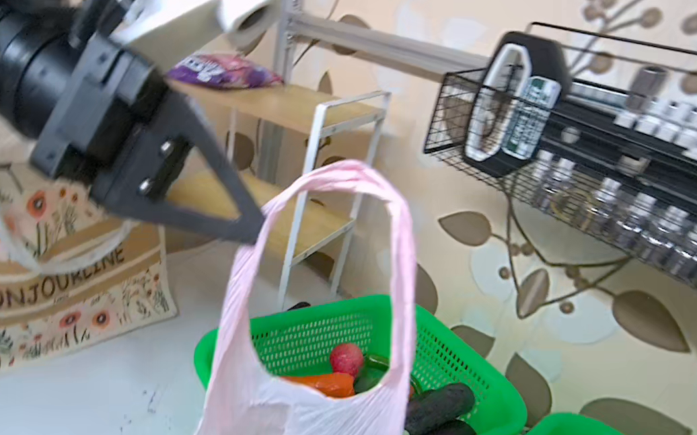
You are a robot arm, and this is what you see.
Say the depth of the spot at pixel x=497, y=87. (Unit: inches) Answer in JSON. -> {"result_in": 21}
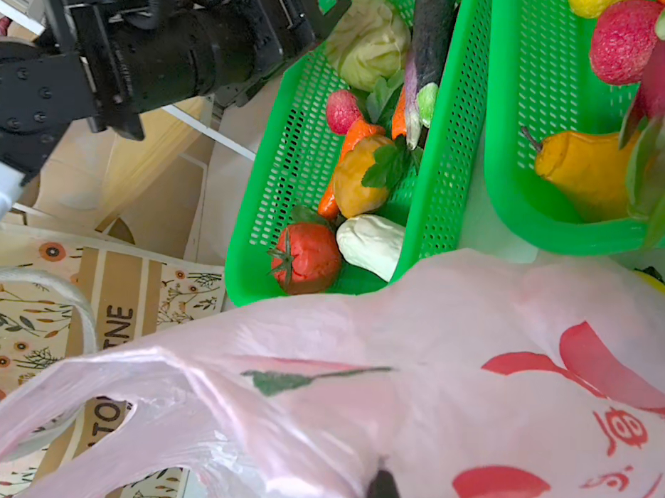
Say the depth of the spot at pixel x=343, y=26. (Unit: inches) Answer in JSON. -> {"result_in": 19}
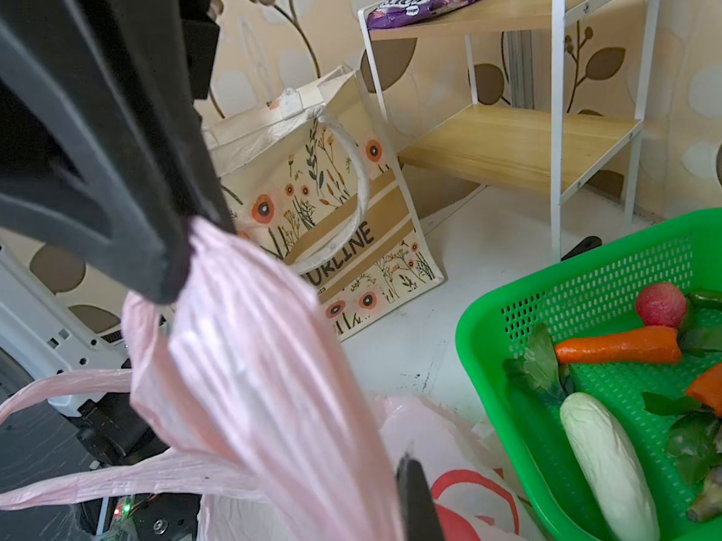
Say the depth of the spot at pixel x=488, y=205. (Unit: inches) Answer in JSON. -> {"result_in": 30}
